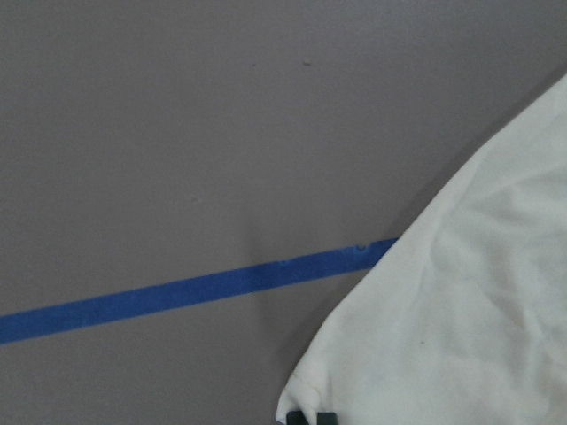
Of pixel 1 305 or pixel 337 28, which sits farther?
pixel 337 28

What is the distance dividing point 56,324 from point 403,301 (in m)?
0.130

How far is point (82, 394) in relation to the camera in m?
0.149

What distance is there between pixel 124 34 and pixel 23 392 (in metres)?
0.137

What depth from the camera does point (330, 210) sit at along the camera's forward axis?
6.48 inches

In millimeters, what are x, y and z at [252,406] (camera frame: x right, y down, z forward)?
(-12, 73, 157)

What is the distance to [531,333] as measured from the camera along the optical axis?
169 mm

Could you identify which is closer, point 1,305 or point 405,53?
point 1,305

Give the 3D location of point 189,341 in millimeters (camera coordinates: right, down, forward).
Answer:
(-36, 48, 155)

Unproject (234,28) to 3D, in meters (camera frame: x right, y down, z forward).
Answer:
(-0.020, -0.074, 0.163)

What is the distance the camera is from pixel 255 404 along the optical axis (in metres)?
0.157

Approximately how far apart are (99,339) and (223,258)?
5.4 centimetres

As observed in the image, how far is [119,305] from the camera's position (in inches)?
6.01

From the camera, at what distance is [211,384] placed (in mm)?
155

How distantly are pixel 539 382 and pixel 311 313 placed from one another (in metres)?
0.099

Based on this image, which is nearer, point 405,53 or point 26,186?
point 26,186

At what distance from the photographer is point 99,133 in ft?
0.508

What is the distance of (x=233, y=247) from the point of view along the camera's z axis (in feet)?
0.522

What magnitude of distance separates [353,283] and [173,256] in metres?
0.071

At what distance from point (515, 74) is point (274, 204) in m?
0.120

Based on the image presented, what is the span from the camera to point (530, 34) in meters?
0.180
